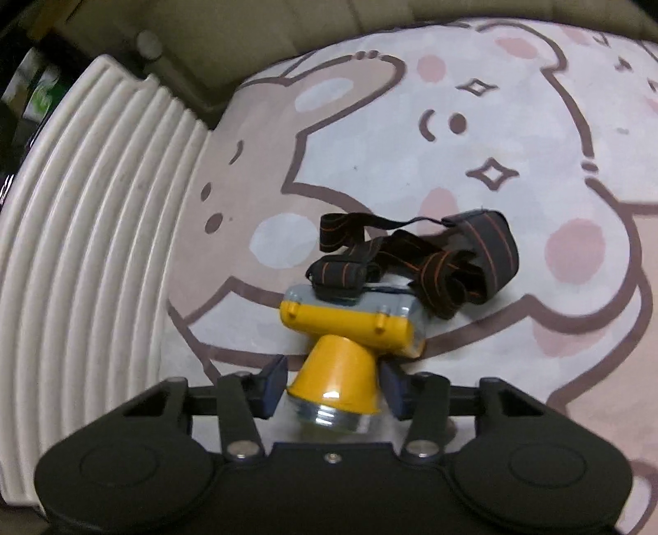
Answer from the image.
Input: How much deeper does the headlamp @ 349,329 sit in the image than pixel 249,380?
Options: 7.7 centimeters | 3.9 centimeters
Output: 3.9 centimeters
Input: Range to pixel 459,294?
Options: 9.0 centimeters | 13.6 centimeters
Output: 13.6 centimeters
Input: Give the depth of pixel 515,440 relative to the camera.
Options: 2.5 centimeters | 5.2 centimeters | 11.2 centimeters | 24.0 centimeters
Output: 5.2 centimeters
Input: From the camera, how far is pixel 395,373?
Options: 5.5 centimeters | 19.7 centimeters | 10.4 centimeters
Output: 10.4 centimeters
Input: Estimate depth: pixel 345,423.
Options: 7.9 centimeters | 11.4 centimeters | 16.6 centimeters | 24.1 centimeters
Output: 11.4 centimeters
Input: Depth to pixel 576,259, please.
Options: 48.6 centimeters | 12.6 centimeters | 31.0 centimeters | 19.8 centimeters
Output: 12.6 centimeters
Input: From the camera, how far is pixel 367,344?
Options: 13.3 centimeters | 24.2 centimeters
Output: 13.3 centimeters
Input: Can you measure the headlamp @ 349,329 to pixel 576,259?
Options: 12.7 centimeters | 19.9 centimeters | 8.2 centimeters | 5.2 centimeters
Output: 12.7 centimeters
